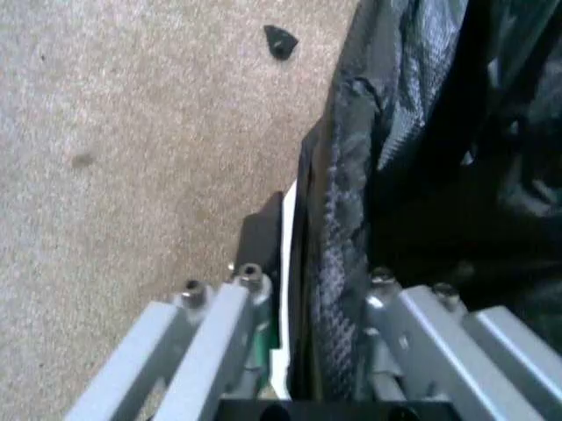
The scene depth at the point at (243, 22) is 0.38 m.
For the point at (180, 190) versus the point at (296, 53), the deeper object is the point at (296, 53).
Looking through the camera, the point at (77, 77) is about 0.30 m away.
From where the picture was taken, the point at (48, 180) is about 0.28 m away.
